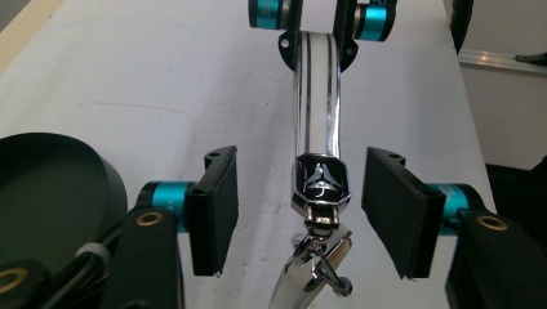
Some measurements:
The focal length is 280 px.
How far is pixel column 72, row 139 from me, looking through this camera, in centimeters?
The depth is 23.4 centimeters.
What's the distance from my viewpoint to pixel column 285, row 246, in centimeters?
That's 21.6 centimeters.
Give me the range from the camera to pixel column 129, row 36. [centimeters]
About 34.0 centimeters.
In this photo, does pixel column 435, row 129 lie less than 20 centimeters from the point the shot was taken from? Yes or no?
No.
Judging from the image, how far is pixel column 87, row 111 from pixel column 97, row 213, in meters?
Estimated: 0.117 meters.
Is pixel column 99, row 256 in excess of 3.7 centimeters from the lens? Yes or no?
Yes.
